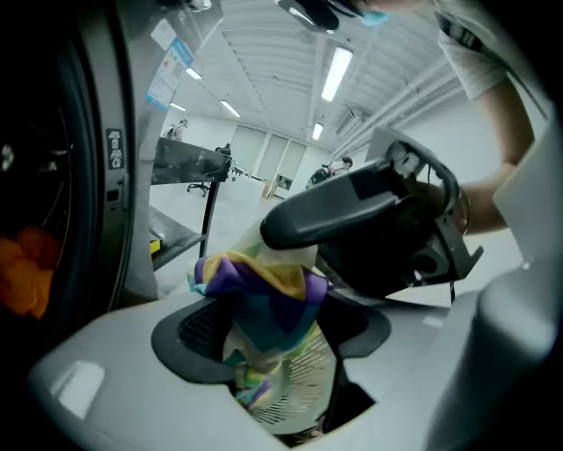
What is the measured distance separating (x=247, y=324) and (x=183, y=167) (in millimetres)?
534

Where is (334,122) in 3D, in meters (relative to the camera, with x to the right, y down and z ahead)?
(1.489, -2.676, 2.866)

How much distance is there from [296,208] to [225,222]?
1.98 metres

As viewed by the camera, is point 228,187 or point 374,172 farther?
point 228,187

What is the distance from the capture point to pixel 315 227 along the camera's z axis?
0.222ft

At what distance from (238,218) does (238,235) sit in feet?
1.95

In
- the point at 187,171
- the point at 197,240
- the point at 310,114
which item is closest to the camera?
the point at 187,171

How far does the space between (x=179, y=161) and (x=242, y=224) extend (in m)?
1.70

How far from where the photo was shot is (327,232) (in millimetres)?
67

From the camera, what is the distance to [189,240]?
0.69 m

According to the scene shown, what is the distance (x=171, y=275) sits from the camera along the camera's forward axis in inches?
30.76

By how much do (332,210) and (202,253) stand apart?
3.335 ft

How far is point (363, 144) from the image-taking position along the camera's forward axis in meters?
2.83

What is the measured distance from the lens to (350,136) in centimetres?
279.3

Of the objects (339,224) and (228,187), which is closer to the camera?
(339,224)

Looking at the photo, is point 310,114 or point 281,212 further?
point 310,114

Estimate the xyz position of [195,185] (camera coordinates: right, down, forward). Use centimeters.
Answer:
(-180.6, -84.1, 257.6)

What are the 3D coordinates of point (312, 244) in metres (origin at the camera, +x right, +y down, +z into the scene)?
(0.019, 0.011, 0.072)

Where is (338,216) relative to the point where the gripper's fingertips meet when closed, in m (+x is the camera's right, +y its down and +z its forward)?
(0.024, -0.057, -0.043)

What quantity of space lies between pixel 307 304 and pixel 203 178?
0.64m

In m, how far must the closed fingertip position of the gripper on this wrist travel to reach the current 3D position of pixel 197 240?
0.81

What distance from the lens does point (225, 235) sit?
5.164 ft

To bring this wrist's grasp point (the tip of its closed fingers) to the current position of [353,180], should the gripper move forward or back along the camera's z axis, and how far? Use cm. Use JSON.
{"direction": "back", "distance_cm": 4.0}

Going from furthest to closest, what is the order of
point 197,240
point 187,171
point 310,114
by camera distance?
point 310,114 → point 197,240 → point 187,171

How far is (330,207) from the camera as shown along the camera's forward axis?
0.225 ft

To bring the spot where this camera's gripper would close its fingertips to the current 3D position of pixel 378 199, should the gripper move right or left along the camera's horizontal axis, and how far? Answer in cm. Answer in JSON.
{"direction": "right", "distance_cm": 4.8}

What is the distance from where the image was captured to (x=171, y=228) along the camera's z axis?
27.65 inches
